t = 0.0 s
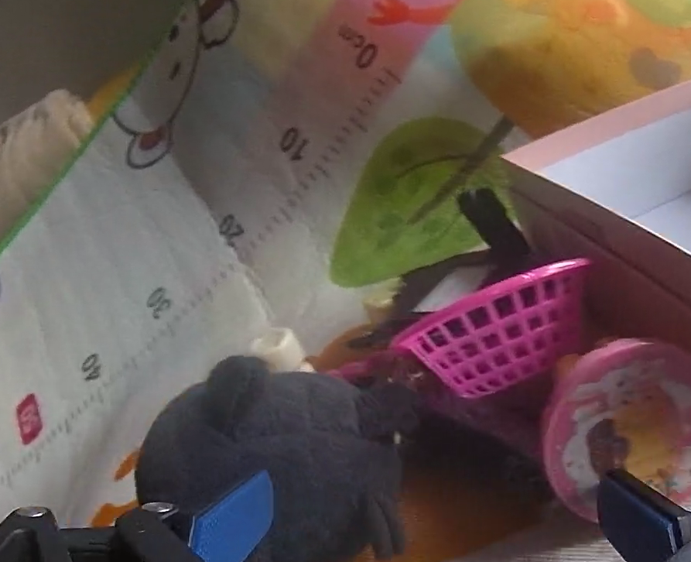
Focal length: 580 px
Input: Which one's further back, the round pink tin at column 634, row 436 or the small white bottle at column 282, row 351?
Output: the small white bottle
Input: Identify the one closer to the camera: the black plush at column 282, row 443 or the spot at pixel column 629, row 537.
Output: the spot at pixel column 629, row 537
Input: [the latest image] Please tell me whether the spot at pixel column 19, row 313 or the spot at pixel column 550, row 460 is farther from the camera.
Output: the spot at pixel column 19, row 313
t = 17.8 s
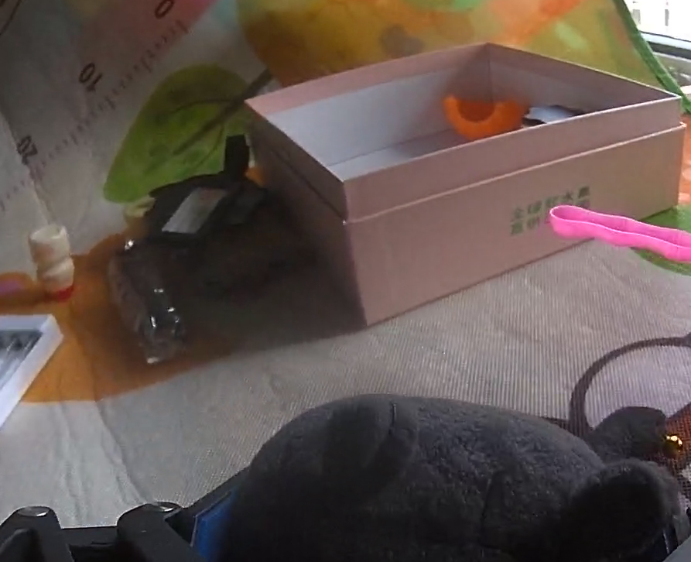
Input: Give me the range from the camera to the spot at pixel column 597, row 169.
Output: 26.0 centimetres
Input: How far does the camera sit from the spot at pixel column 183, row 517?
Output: 9.7 centimetres
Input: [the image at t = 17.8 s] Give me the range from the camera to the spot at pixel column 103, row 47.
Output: 51.2 centimetres
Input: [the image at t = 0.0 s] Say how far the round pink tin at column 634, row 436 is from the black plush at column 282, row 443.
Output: 9.9 centimetres
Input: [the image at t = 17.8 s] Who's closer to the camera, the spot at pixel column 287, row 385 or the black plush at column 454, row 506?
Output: the black plush at column 454, row 506
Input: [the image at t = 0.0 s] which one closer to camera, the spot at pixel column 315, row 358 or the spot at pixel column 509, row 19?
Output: the spot at pixel column 315, row 358
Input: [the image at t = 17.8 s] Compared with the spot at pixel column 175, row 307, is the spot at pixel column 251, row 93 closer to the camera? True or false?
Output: false
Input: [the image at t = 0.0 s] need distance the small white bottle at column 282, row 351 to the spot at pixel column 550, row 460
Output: 16.1 centimetres
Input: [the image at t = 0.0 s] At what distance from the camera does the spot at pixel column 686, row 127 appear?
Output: 29.0 centimetres
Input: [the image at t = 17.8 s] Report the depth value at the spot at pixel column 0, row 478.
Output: 21.2 centimetres
